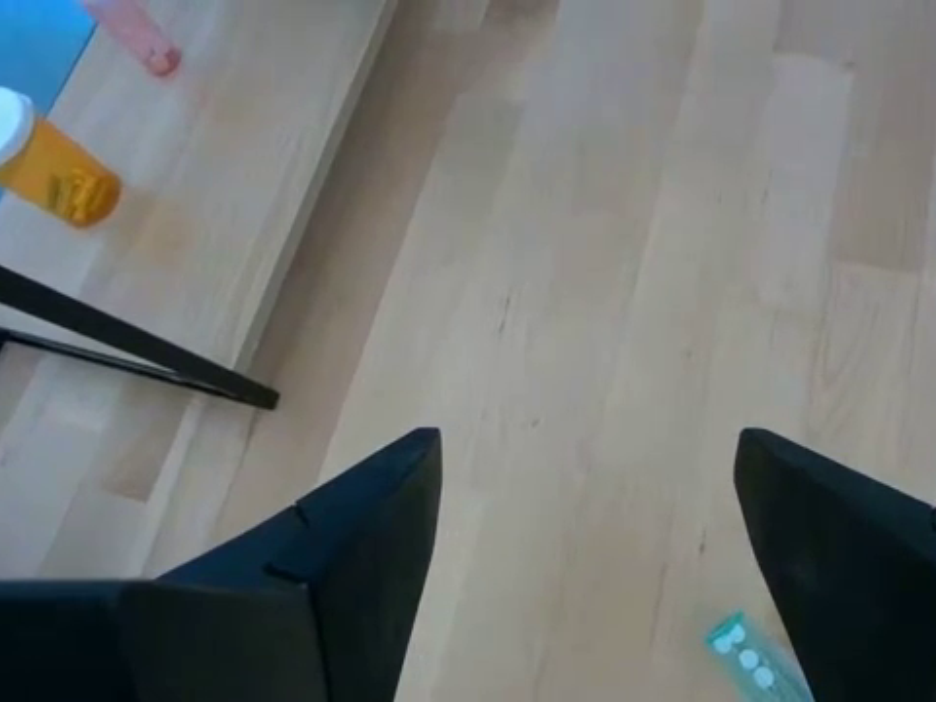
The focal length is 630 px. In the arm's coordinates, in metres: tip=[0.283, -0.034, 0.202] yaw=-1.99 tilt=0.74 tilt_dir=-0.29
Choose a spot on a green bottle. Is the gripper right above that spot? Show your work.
Green bottle: pixel (755, 656)
Where the gripper would land: (603, 561)
Error right in the image ≈ 0.065 m
Error up in the image ≈ -0.041 m
Image right, in the arm's axes = (cos(yaw), sin(yaw)) = (cos(-1.99), sin(-1.99)) = (-0.407, -0.913)
Image up, in the arm's axes = (-sin(yaw), cos(yaw)) = (0.913, -0.407)
Move = error right * image right + error up * image up = 0.065 * (-0.407, -0.913) + (-0.041) * (0.913, -0.407) = (-0.064, -0.043) m
New position = tip + move = (0.283, -0.034) + (-0.064, -0.043) = (0.219, -0.077) m
Length of the move = sqrt((-0.064)^2 + (-0.043)^2) = 0.077 m
Lined up (within 0.02 m)? 0.077 >= 0.02, so no
